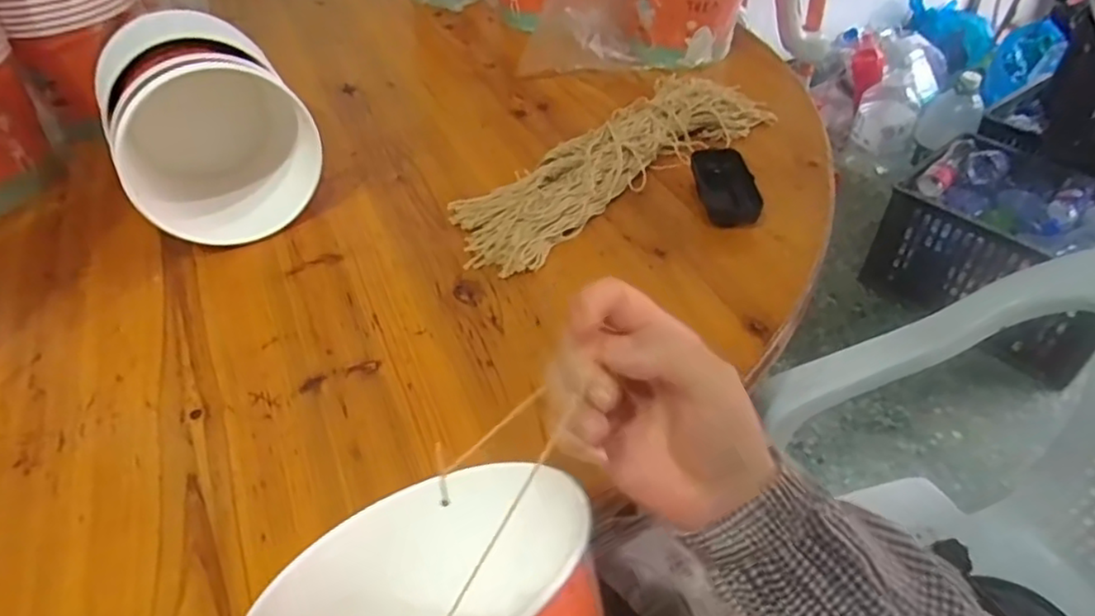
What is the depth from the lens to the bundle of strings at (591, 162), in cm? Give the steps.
Opposite edges: (463, 266), (748, 96)
Real span across the view: about 34.7 cm
Span in pixels = sqrt((748 - 463)^2 + (266 - 96)^2) = 332 px
Focal length: about 660 px
Distance = focal length * real span / span in pixels = 660 * 34.7 / 332 = 69.0 cm
